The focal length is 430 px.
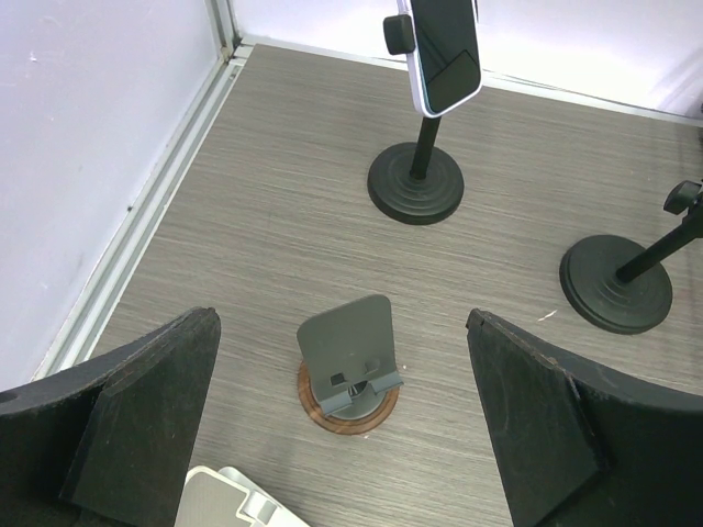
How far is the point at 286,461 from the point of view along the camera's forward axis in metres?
0.36

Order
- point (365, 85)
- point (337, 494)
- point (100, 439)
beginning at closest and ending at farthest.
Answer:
point (100, 439)
point (337, 494)
point (365, 85)

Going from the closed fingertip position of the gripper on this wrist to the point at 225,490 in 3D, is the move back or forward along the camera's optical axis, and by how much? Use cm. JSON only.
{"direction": "forward", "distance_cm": 12.6}

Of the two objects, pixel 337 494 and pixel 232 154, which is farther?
pixel 232 154

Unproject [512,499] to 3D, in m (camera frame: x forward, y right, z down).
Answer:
(0.111, 0.042, 0.061)

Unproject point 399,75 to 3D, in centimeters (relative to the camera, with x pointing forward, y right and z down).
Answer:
(59.4, 6.5, -26.4)

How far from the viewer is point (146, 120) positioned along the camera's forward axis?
0.52m

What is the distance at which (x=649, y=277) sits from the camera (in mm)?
442

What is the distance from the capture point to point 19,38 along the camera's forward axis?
34.1 cm

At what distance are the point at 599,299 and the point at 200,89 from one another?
573 millimetres

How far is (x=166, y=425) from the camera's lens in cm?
10.5

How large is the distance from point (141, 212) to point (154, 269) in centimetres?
11.5

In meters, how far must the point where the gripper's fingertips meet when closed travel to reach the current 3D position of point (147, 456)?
0.07

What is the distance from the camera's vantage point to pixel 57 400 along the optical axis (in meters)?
0.07

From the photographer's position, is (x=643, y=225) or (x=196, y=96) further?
(x=196, y=96)

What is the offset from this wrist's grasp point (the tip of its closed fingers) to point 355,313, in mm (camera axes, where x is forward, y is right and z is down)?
(137, 5, 13)

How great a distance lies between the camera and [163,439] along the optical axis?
103 mm

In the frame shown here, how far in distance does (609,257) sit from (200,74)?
1.897 feet

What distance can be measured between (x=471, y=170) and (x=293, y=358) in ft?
1.00

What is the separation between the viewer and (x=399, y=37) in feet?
1.02

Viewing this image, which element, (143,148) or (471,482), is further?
(143,148)

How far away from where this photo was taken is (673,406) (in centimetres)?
6.2

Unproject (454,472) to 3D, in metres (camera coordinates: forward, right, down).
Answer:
(0.365, 0.087, 0.176)

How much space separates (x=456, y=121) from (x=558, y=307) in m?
0.27

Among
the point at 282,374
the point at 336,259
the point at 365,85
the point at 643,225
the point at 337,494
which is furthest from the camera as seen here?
the point at 365,85

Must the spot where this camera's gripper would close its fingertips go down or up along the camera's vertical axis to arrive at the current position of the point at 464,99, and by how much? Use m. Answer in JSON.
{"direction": "up", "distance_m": 0.158}
